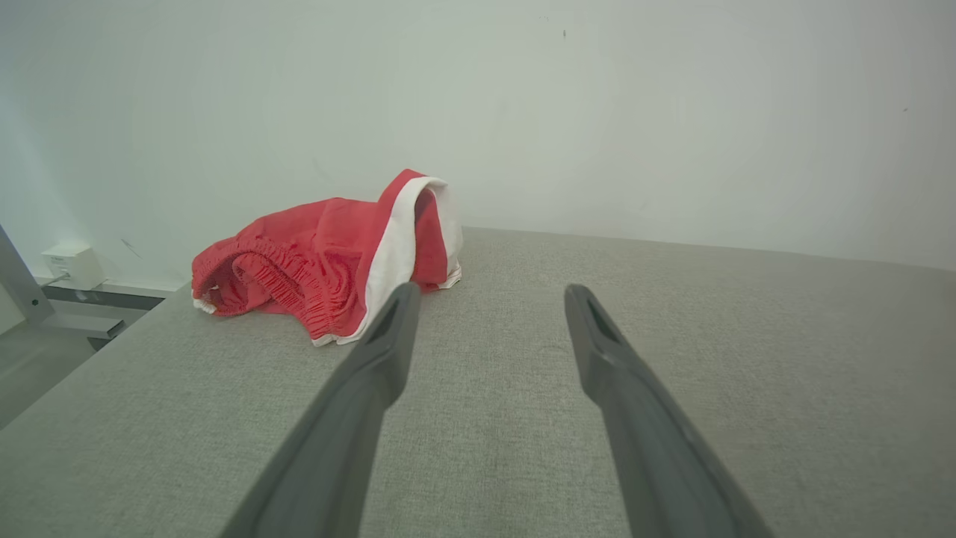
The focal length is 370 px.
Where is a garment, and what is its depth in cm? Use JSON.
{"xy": [314, 264], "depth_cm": 30.0}
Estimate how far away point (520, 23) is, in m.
0.531
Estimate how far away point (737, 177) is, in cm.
60.6
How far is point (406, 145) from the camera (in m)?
0.623
